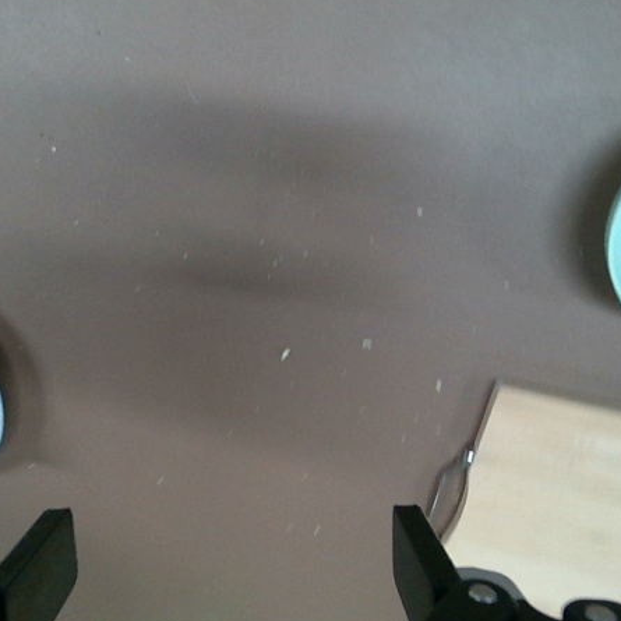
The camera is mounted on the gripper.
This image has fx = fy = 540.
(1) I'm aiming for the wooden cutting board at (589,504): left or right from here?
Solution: The answer is right.
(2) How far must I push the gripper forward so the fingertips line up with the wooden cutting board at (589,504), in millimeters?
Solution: It's 233 mm.
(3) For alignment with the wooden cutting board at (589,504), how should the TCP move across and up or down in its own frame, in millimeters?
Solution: Move the gripper 257 mm right and 111 mm down.
